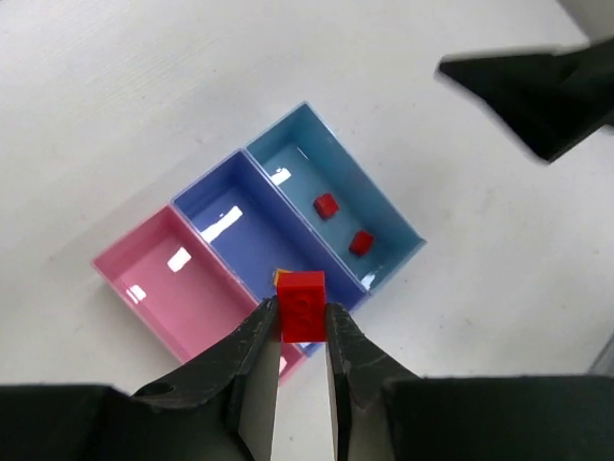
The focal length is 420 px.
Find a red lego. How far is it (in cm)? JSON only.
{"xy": [301, 290], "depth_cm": 14.2}
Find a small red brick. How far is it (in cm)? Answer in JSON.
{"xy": [363, 241], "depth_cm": 42.3}
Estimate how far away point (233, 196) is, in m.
0.41
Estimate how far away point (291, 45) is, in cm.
44.9
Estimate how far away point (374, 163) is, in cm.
45.7
